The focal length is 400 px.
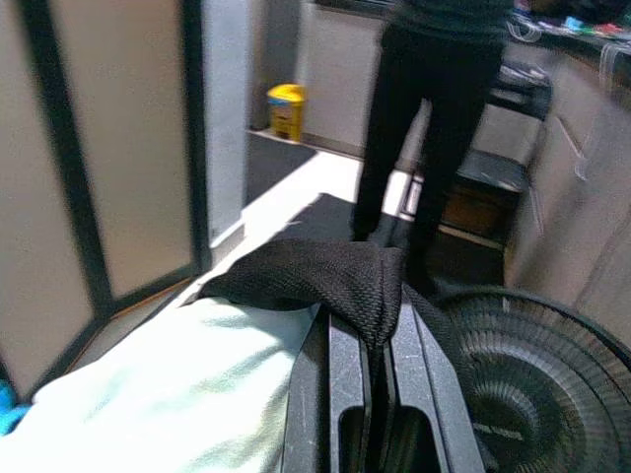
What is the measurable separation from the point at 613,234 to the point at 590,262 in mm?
80

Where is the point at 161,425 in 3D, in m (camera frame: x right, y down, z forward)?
(-0.039, 0.049, 0.099)

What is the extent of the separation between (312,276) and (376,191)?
43.43 inches

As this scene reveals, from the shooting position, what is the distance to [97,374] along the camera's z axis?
12.0 cm

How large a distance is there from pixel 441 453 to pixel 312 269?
4.8 centimetres

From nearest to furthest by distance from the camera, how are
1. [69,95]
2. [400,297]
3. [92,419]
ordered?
[400,297] → [92,419] → [69,95]

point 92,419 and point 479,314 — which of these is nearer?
point 92,419

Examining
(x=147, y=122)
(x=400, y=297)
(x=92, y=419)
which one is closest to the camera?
(x=400, y=297)

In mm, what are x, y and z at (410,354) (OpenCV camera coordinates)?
(18, 23, 75)

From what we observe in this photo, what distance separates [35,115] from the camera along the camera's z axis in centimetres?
66.8

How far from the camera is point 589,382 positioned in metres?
0.416

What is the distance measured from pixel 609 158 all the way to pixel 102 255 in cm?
109.3

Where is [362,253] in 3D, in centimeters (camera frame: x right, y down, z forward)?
(1.2, 0.6, 10.1)

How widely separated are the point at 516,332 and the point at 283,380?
43.1cm

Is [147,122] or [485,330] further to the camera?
[147,122]

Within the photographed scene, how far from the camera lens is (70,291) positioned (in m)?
0.844

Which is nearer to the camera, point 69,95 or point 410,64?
point 69,95

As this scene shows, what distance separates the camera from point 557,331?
428mm

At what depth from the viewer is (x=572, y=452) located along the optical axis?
1.399ft

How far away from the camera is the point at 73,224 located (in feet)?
2.618

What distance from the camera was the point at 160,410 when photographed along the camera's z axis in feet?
0.335

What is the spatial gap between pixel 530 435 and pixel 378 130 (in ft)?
2.647

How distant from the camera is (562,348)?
1.400 feet
